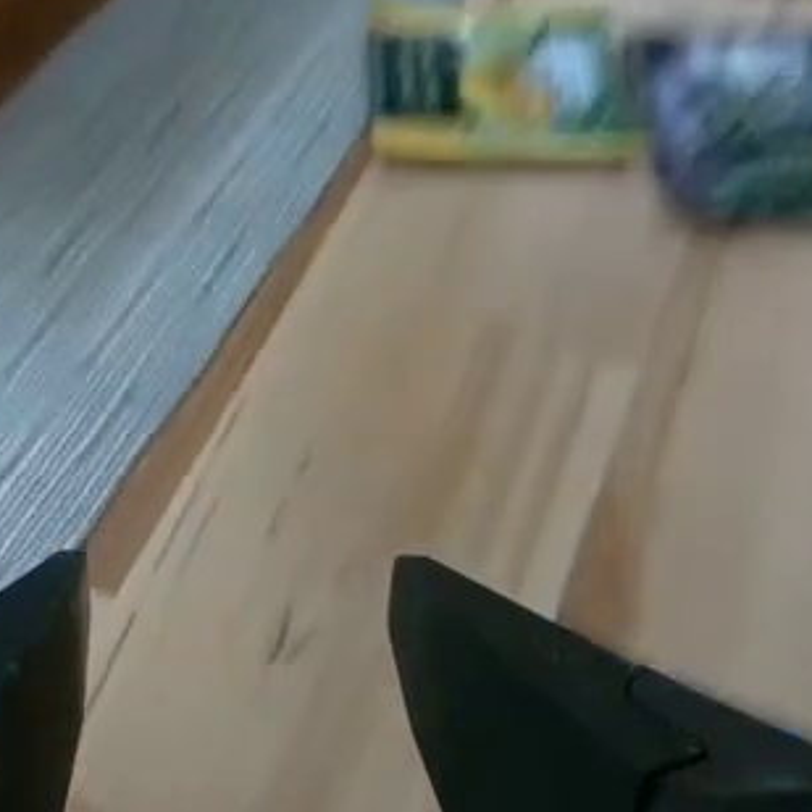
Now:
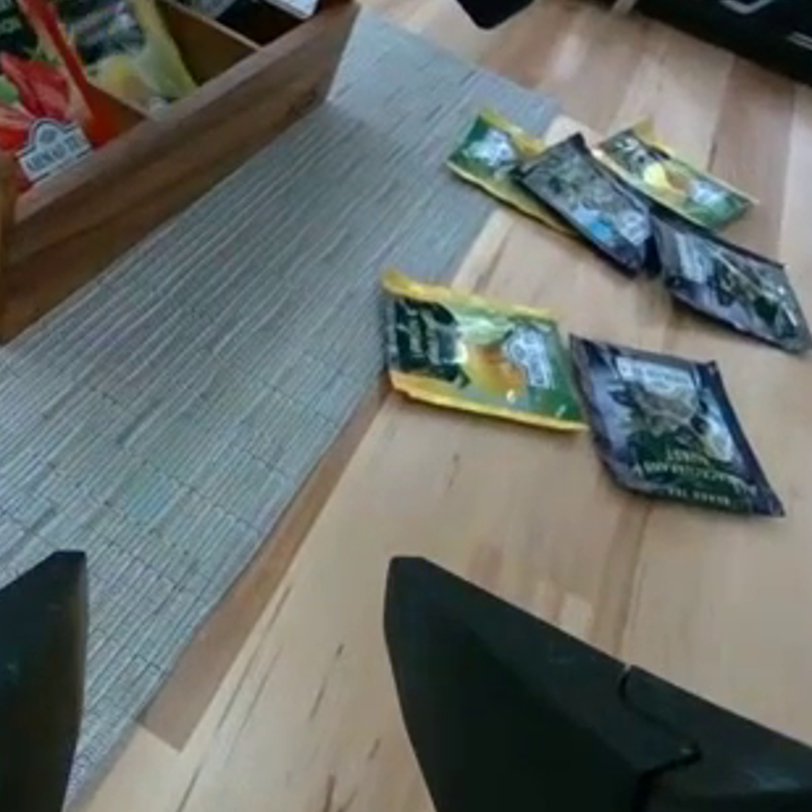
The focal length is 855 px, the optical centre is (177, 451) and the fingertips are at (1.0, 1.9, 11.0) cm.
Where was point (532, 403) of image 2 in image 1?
[564, 131]
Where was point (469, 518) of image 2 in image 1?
[472, 293]
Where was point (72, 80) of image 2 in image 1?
out of view
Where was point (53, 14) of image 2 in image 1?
out of view
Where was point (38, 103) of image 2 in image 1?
out of view
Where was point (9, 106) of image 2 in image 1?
out of view
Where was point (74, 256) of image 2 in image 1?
out of view
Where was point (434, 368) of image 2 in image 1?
[430, 113]
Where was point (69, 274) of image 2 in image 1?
out of view
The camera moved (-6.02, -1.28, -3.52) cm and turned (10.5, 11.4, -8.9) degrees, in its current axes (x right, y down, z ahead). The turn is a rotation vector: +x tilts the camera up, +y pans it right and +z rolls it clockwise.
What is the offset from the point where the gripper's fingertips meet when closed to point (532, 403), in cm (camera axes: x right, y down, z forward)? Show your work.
In image 1: (564, 131)
Lens distortion: small
Corrected for the turn = (564, 131) rotated by (-10.5, -11.4, 8.9) degrees = (390, 358)
Shift in x = 390 - 532 = -142 px
Pixels from centre = 390 - 177 = 213 px
Depth = (focal length * move right - pixels from centre * move ahead) / shift = (855 * (-6.02) - 213 * (-3.52)) / (-142) = (-5147.1 - (-749.76)) / (-142) = -4397.34 / (-142) = 31.0 cm
Right of the camera = (x - centre x) * depth / focal length = (532 - 177) * 31.0 / 855 = 12.9 cm
Down from the camera = (y - centre y) * depth / focal length = (403 - 451) * 31.0 / 855 = -1.7 cm
From the fingertips = (right, down, depth) - fingertips = (12.9, -1.7, 31.0) - (1.0, 1.9, 11.0) = (11.9, -3.6, 20.0) cm
Is that point where the fingertips would close? no
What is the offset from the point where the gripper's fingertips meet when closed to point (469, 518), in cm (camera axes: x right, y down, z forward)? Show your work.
In image 1: (472, 293)
Lens distortion: small
Corrected for the turn = (472, 293) rotated by (-10.5, -11.4, 8.9) degrees = (297, 487)
Shift in x = 297 - 469 = -172 px
Pixels from centre = 297 - 177 = 120 px
Depth = (focal length * move right - pixels from centre * move ahead) / shift = (855 * (-6.02) - 120 * (-3.52)) / (-172) = (-5147.1 - (-422.4)) / (-172) = -4724.7 / (-172) = 27.5 cm
Right of the camera = (x - centre x) * depth / focal length = (469 - 177) * 27.5 / 855 = 9.4 cm
Down from the camera = (y - centre y) * depth / focal length = (518 - 451) * 27.5 / 855 = 2.2 cm
From the fingertips = (right, down, depth) - fingertips = (9.4, 2.2, 27.5) - (1.0, 1.9, 11.0) = (8.4, 0.3, 16.5) cm
Is that point where the fingertips would close? no
